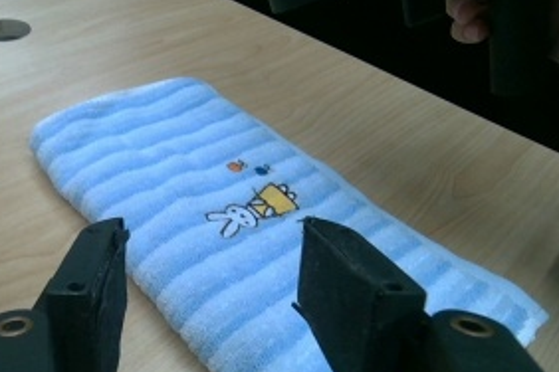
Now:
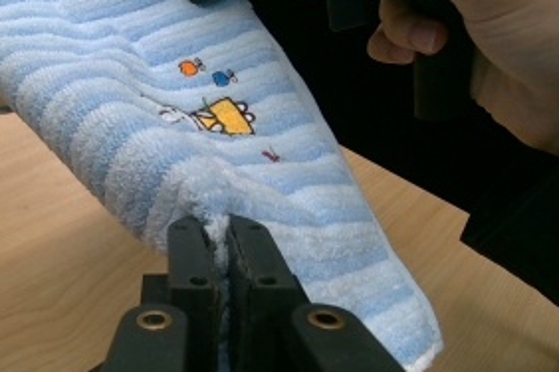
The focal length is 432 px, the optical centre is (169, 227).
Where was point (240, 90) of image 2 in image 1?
moved
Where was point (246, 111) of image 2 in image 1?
moved
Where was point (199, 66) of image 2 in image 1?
moved
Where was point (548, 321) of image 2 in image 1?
out of view
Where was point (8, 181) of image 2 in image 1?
[9, 111]
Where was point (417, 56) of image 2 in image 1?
moved
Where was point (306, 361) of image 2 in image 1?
on the gripper
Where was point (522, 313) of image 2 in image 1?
out of view
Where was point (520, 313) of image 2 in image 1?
out of view
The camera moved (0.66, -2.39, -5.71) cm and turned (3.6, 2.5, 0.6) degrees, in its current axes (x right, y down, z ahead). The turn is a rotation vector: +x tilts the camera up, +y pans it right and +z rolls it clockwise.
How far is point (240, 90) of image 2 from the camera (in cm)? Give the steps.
Same point in image 1: it moved, so can't triangulate
Depth ≈ 19.3 cm
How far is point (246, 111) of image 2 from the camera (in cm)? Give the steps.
Same point in image 1: it moved, so can't triangulate
Depth ≈ 18.8 cm
